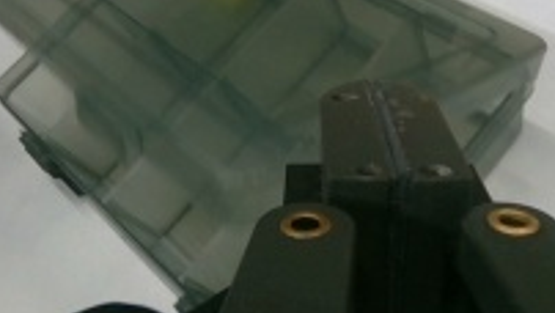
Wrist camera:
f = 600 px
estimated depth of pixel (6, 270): 11.1in.
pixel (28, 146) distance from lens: 10.5in.
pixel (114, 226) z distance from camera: 10.8in.
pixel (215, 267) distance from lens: 7.6in.
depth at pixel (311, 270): 2.6in.
